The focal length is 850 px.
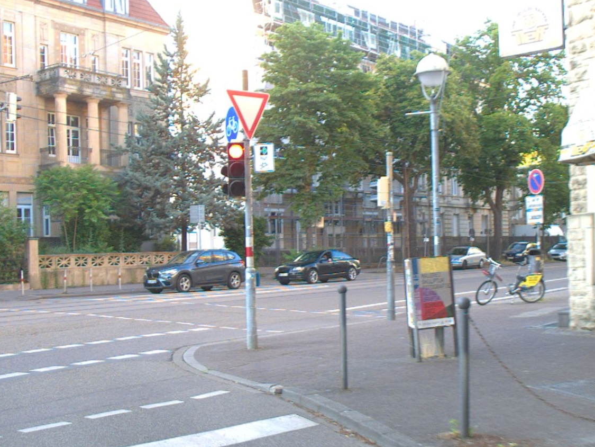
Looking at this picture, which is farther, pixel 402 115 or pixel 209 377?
pixel 402 115

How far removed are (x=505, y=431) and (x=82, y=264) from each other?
33186 millimetres

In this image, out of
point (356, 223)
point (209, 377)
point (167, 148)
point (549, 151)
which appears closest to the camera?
point (209, 377)

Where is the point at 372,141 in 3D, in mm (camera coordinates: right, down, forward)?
(4441, -4611, 50460)

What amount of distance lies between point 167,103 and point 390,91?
14.7 m

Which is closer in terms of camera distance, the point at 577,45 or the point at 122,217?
the point at 577,45

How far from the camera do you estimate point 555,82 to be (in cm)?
6033

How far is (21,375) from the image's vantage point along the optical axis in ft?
36.1

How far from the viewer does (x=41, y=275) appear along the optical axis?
3596cm

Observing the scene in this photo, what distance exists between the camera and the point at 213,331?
660 inches

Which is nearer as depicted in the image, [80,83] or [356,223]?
[80,83]

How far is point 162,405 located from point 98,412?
70 cm

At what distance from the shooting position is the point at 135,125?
48477 millimetres

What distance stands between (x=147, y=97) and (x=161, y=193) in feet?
31.7

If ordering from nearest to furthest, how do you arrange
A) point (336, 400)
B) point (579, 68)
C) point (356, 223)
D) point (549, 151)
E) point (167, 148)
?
point (336, 400) < point (579, 68) < point (167, 148) < point (549, 151) < point (356, 223)

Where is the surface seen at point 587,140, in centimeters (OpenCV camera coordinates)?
(370, -101, 1093)

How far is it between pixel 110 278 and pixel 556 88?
3595 cm

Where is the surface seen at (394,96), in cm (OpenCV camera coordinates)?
(592, -734, 5217)

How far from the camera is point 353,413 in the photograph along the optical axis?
7.52m

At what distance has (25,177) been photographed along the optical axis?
42589 mm

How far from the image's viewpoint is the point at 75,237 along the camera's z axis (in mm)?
39573

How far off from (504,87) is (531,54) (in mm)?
46285

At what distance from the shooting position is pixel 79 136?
45.5 metres
